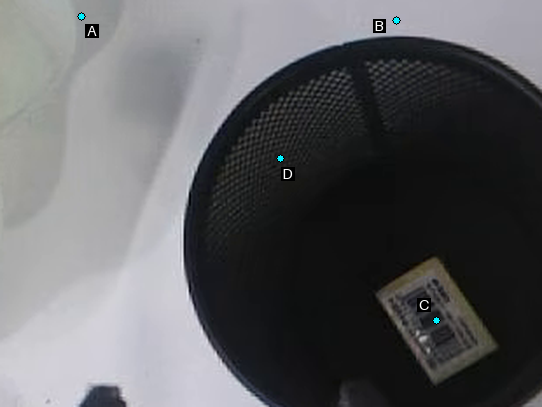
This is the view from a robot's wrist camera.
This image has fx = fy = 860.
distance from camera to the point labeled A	0.316 meters
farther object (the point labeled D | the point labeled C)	The point labeled C
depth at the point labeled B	0.288 meters
